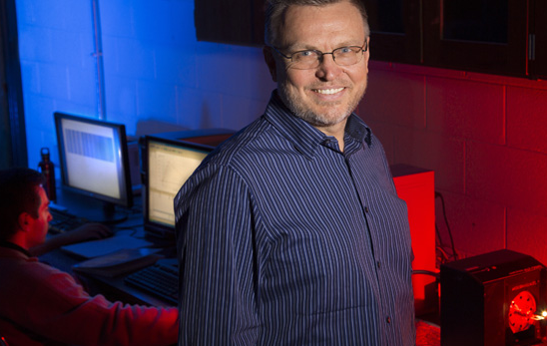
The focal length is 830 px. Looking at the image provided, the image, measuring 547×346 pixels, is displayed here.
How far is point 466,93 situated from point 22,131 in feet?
11.7

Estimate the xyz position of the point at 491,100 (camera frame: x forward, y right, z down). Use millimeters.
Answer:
(2456, 647, -216)

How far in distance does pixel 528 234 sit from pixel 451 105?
47 centimetres

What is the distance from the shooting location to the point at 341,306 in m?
1.37

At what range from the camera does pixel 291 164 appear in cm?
142

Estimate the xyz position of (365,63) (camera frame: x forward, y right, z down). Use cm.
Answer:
(151, 17, -20)

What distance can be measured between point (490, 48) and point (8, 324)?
142 cm

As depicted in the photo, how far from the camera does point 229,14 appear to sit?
118 inches

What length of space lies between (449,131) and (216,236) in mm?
1473

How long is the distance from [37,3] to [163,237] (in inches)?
93.1

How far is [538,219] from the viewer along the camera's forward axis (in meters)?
2.40

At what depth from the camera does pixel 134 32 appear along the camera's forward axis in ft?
13.7

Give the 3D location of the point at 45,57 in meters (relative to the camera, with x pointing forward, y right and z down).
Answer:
(5.03, -1.36, -0.69)

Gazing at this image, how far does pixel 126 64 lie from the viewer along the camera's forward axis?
14.0 feet

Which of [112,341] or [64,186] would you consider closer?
[112,341]

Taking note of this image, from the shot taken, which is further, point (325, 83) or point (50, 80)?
point (50, 80)

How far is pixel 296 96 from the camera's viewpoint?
1.44m

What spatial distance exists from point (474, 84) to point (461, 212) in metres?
0.42

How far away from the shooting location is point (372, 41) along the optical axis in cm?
233

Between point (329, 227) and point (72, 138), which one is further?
point (72, 138)

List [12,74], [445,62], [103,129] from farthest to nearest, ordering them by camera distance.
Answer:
[12,74]
[103,129]
[445,62]

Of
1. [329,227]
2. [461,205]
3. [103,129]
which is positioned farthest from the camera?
[103,129]

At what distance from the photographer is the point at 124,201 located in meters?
3.56
